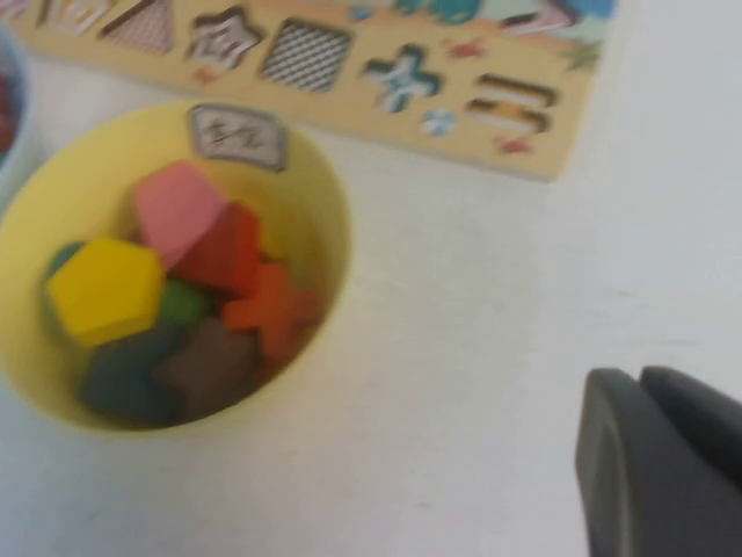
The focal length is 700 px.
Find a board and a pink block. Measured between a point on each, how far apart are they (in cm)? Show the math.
Board: at (482, 81), depth ≈ 31.1 cm
Pink block: at (179, 203), depth ≈ 26.0 cm
Difference across the image ≈ 13.5 cm
Depth difference = 31.1 − 26.0 = 5.1 cm
Total distance = √(difference across the image² + depth difference²) = √(13.5² + 5.1²) = 14.4 cm
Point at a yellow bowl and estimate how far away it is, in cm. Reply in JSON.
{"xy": [75, 200], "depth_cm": 25.7}
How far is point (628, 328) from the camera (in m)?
0.27
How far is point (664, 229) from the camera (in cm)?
28.2
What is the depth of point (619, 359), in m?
0.26
